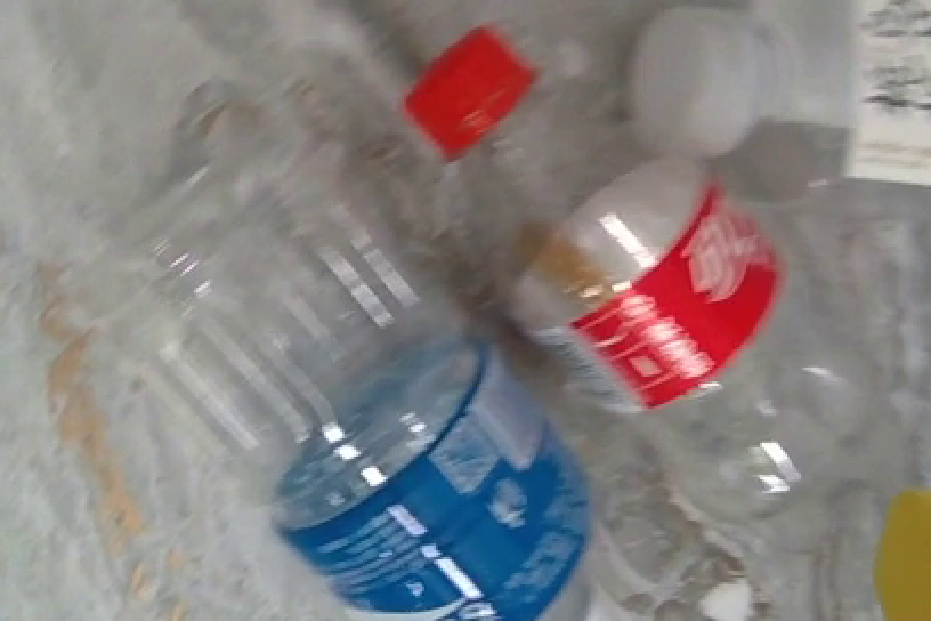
What left/right and up/down correction puts the red cap dead ahead of the jaws (inches)?

Roughly 0.4 inches right and 0.3 inches up.

How far must the arm move sideways so the gripper is aligned with the red-label bottle at <669, 318> (inches)?

Something like 2.2 inches right.

Tell me how much farther the gripper must advance to line up with the white-label bottle at <909, 78>. In inches, please.

The white-label bottle at <909, 78> is 6.4 inches ahead.

Would moving the gripper 5.6 inches in its pointing direction leave it still before the red-label bottle at <669, 318>? Reply YES or NO.

NO

Determine the left-right offset of the white-label bottle at <909, 78> from the fingertips. In inches, please.

From here, 5.1 inches right.

Estimate the distance between the fingertips and the blue-label bottle at <430, 512>. In inches, please.

3.6 inches, roughly.

